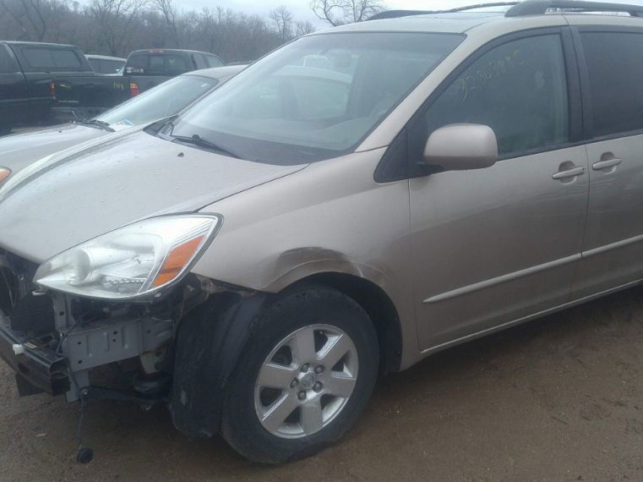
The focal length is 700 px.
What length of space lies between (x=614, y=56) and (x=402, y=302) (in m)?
1.98

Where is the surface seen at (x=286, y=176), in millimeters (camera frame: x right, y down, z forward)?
(-135, -255, 2771)

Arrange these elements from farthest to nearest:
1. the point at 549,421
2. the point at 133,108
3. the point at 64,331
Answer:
1. the point at 133,108
2. the point at 549,421
3. the point at 64,331

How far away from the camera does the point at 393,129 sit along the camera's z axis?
116 inches

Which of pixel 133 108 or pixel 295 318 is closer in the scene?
pixel 295 318

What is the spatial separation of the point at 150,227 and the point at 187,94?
4.10 metres

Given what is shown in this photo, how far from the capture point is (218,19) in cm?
4654

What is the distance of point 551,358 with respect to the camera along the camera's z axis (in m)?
3.81

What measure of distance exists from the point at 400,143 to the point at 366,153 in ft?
0.53

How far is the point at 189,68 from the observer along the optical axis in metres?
16.3

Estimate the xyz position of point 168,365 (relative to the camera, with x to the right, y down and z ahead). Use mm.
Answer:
(-577, 472, 2679)

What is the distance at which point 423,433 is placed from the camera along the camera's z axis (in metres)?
3.09

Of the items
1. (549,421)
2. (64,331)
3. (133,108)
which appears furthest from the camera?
(133,108)

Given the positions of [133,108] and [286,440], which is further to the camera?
[133,108]

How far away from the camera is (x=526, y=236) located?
332 centimetres

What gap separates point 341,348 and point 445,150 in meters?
0.92

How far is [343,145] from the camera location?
2982mm

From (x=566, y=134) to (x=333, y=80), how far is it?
1.23 metres

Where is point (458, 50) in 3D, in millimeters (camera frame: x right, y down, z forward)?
(628, -874, 3166)

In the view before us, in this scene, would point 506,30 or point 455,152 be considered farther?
point 506,30

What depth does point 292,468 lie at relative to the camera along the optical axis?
2.86m

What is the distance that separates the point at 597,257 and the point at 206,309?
2.24m

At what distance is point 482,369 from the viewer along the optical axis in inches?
146
